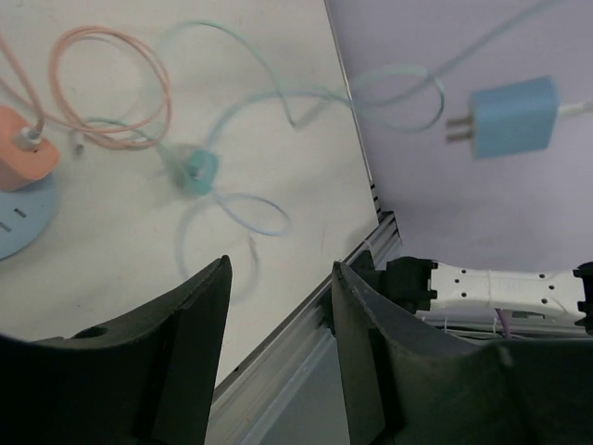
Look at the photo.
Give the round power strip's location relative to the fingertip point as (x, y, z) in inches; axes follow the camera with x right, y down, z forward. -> (-6.9, -1.1, 3.7)
